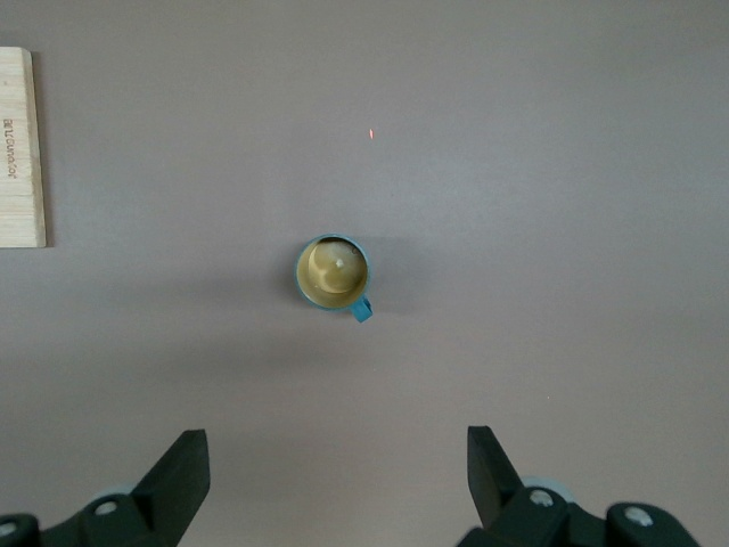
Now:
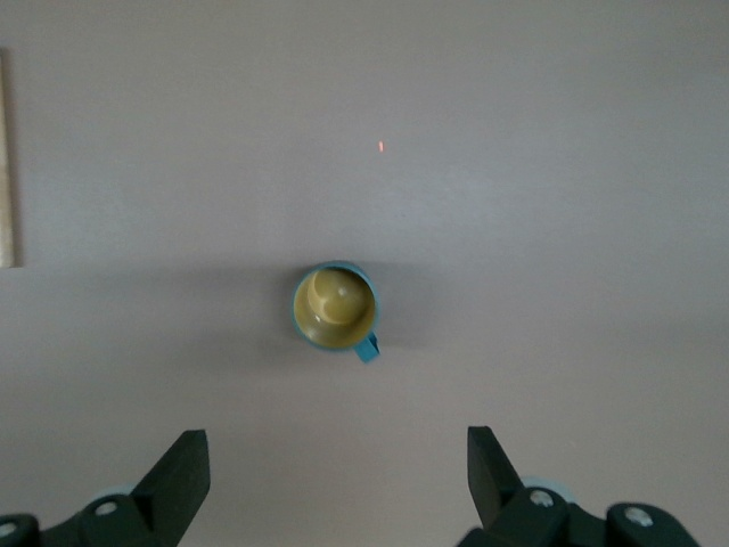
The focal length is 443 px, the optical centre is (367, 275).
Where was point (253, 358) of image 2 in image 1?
[261, 325]
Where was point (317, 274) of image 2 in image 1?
[316, 246]
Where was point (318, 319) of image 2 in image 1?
[318, 288]
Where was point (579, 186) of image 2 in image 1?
[547, 165]
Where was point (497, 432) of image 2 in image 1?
[480, 387]
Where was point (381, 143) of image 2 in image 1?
[371, 130]
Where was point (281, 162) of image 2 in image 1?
[283, 149]
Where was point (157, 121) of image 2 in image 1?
[172, 114]
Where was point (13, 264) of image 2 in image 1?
[45, 245]
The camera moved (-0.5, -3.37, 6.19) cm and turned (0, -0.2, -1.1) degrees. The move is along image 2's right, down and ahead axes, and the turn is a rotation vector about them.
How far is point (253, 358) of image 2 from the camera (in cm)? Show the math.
Match in image 1: (261, 325)
Lens distortion: small
Without the rotation = (261, 325) rotated by (0, 0.2, 1.1) degrees = (262, 323)
Parallax in y = 323 − 358 = -35 px
Pixels from centre = 323 − 275 = 48 px
Depth = (focal length × move down − pixels from centre × move ahead) / parallax = (443 × (-3.37) − 48 × 6.19) / (-35) = (-1492.91 − 297.12) / (-35) = -1790.03 / (-35) = 51.1 cm
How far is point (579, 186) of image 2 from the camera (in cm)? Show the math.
Match in image 1: (547, 165)
Lens distortion: small
Without the rotation = (547, 165) rotated by (0, 0.2, 1.1) degrees = (551, 168)
Parallax in x = 551 − 579 = -28 px
Pixels from centre = 551 − 367 = 184 px
Depth = (focal length × move right − pixels from centre × move ahead) / parallax = (443 × (-0.5) − 184 × 6.19) / (-28) = (-221.5 − 1138.96) / (-28) = -1360.46 / (-28) = 48.6 cm
